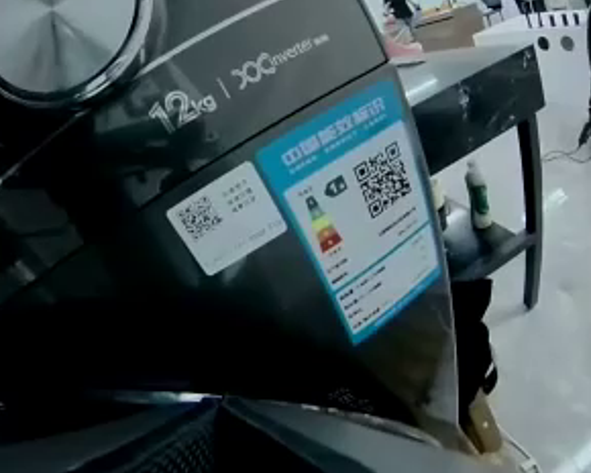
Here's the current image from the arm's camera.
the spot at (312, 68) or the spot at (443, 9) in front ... The spot at (312, 68)
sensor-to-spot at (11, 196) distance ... 8.8 cm
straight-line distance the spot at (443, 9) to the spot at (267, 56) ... 451.1 cm
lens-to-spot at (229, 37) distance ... 9.9 cm
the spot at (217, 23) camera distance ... 9.6 cm
